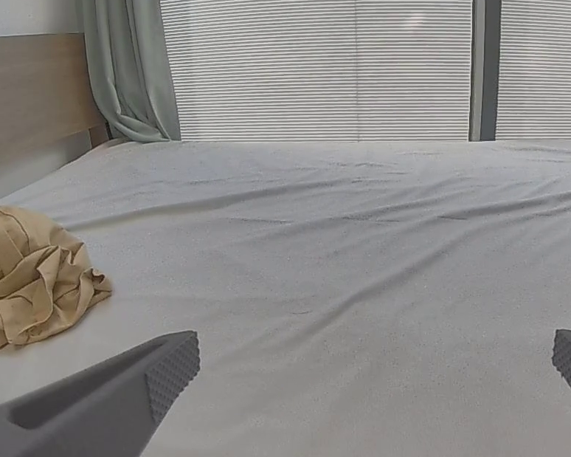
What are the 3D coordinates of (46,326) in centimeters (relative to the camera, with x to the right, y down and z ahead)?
(-37.4, 16.3, 57.5)

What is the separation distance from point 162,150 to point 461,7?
132.8 cm

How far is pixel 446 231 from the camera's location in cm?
73.8

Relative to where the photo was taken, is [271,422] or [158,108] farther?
[158,108]

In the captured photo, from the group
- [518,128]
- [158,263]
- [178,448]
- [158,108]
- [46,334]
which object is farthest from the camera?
[158,108]

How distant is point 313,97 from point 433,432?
1389mm

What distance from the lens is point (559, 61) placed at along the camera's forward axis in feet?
3.700

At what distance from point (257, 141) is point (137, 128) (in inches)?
20.18

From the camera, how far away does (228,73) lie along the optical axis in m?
1.568

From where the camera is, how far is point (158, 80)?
150.8 centimetres

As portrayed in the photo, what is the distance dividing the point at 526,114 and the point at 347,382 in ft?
4.359

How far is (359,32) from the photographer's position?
1.374 metres

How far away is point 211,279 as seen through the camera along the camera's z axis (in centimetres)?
68.8

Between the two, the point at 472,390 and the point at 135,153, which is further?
the point at 135,153

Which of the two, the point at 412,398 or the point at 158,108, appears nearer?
the point at 412,398

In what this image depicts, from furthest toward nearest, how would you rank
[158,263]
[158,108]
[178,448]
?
[158,108], [158,263], [178,448]

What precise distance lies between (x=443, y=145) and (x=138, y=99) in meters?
1.248

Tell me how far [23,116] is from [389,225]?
4.190ft

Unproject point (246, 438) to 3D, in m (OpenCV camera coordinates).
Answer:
(-0.049, 0.229, 0.411)

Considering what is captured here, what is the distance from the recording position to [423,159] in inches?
46.07

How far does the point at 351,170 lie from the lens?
44.48 inches

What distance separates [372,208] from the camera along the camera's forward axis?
88.2 centimetres

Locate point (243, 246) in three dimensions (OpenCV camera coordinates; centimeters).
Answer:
(-8.3, 3.7, 77.8)
